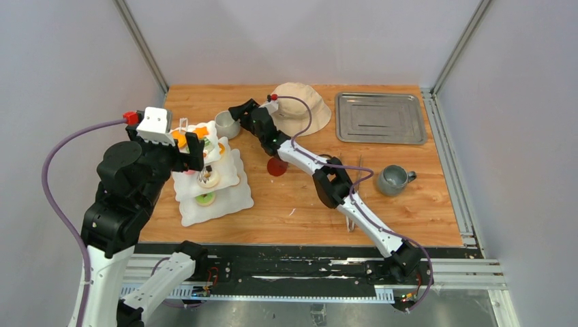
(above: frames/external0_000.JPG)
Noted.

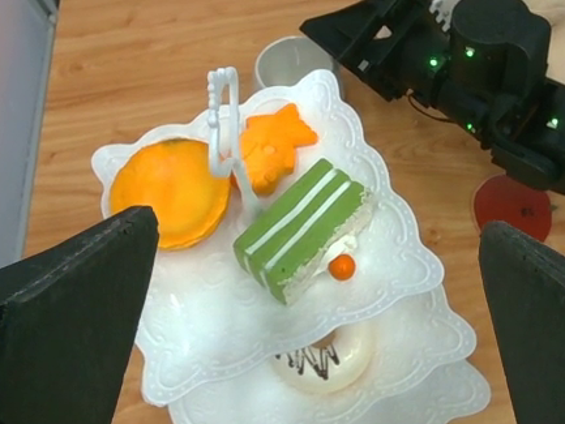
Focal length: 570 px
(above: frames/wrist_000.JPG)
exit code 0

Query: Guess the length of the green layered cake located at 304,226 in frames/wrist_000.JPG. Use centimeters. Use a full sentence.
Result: The maximum extent of the green layered cake located at 304,226 in frames/wrist_000.JPG is roughly 6.6 centimeters.
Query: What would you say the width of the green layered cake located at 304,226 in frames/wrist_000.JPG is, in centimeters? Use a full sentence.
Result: To fit around the green layered cake located at 304,226 in frames/wrist_000.JPG, the fingers should spread 3.2 centimeters.
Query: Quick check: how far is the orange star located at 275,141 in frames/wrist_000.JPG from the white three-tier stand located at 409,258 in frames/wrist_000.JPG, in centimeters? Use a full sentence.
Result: The real-world distance between the orange star located at 275,141 in frames/wrist_000.JPG and the white three-tier stand located at 409,258 in frames/wrist_000.JPG is approximately 9.3 centimeters.
